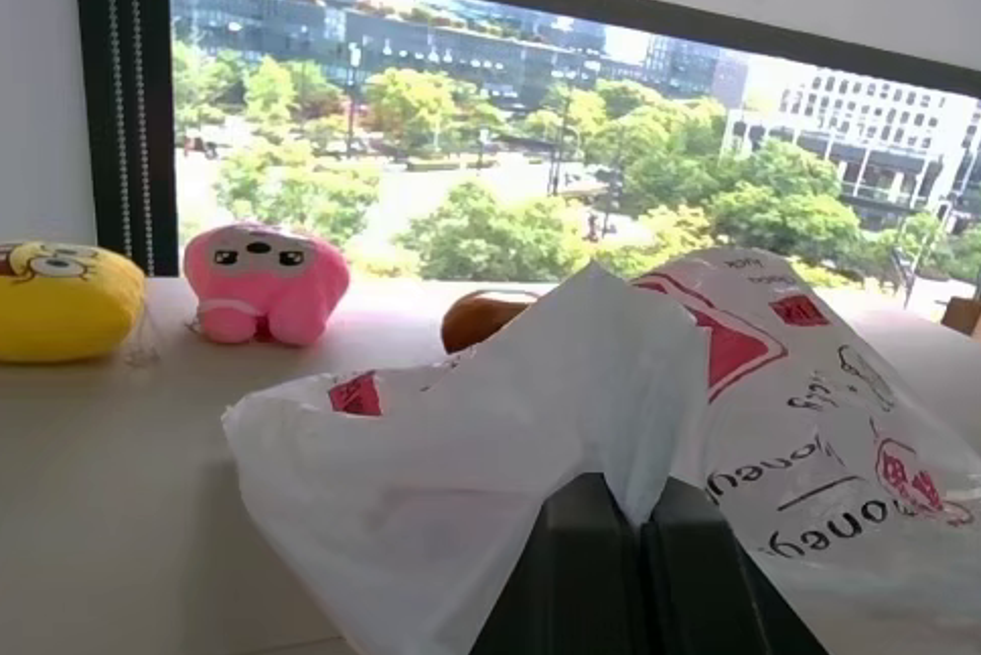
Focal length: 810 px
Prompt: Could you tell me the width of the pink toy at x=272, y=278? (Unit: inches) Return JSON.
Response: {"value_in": 2.5}

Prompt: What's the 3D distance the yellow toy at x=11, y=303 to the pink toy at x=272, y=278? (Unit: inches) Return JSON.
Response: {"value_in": 5.4}

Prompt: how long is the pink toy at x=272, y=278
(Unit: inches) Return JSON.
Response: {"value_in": 3.7}

